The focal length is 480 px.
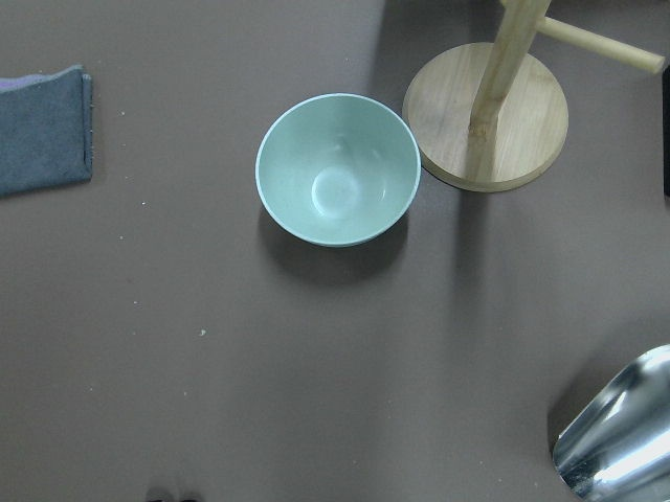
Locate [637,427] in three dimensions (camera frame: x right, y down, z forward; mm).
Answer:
(224, 132, 357)

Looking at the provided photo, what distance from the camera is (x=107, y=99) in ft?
1.597

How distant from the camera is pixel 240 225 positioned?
0.442m

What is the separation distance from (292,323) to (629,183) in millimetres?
323

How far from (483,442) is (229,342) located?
22.2 cm

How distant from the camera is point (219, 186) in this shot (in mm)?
453

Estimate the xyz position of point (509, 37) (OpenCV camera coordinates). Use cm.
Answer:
(12.0, -14.6, 33.1)

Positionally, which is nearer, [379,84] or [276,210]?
[276,210]

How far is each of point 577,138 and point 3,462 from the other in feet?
1.882

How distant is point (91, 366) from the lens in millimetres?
416

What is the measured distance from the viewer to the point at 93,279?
17.22 inches

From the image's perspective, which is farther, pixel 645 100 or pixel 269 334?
pixel 645 100

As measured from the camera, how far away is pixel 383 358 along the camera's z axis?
1.321 feet

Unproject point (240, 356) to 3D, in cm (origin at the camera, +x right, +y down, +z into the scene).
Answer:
(-8.1, 9.1, 41.1)

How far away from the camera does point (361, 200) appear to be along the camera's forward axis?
42.9 cm

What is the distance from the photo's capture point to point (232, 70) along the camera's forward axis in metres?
0.486

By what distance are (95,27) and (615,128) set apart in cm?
53.1

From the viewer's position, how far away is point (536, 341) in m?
0.398

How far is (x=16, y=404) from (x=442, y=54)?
0.495 meters

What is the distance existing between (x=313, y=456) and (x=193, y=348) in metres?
0.135

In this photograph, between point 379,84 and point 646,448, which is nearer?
point 646,448
